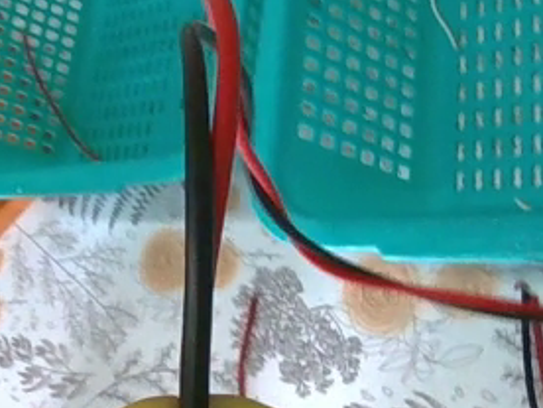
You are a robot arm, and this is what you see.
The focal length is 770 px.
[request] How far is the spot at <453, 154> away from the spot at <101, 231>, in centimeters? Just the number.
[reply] 24.6
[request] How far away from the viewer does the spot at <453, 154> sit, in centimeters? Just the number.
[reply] 38.8
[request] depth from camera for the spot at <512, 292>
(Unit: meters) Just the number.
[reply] 0.360
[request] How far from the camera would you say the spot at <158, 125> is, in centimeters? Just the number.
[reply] 50.8
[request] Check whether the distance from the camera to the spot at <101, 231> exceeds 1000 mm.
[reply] No.
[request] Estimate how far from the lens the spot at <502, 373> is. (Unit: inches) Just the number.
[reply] 14.0
